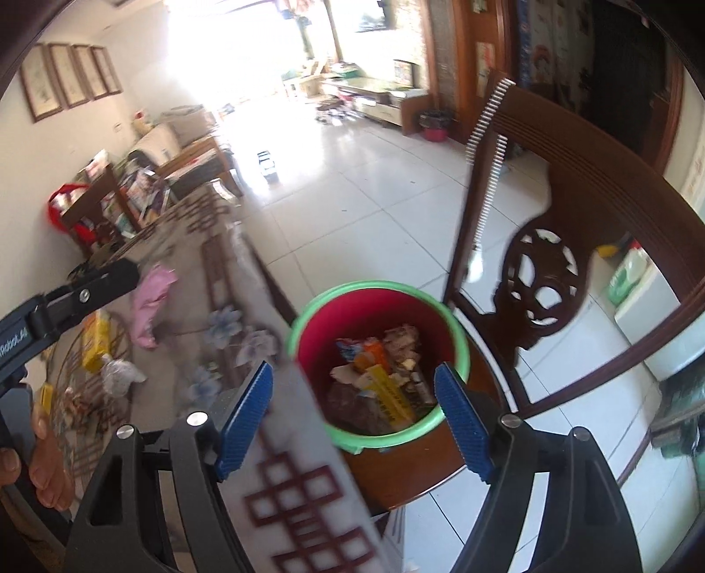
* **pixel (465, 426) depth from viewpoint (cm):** 8.0
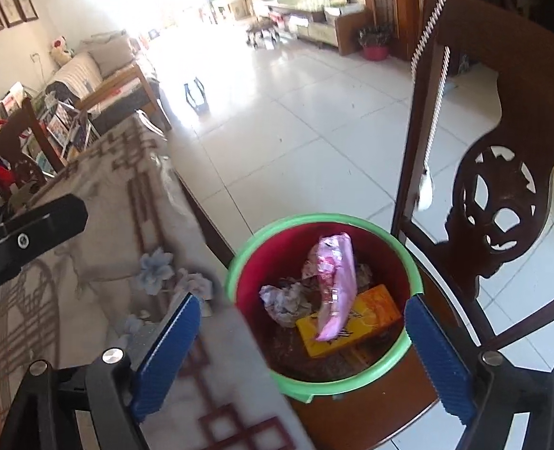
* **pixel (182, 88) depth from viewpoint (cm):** 254.6
